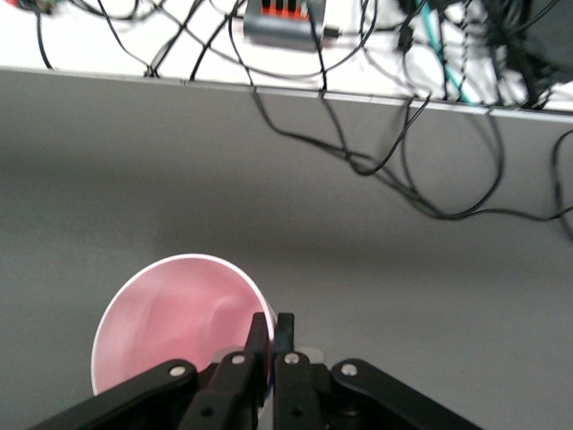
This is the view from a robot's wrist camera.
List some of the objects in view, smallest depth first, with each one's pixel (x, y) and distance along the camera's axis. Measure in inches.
1. gray electronic device: [294, 24], 15.6 in
2. black cable: [559, 197], 15.7 in
3. black cable: [158, 58], 16.1 in
4. black cable: [495, 63], 16.5 in
5. black cable: [440, 54], 16.6 in
6. teal cable: [436, 45], 16.6 in

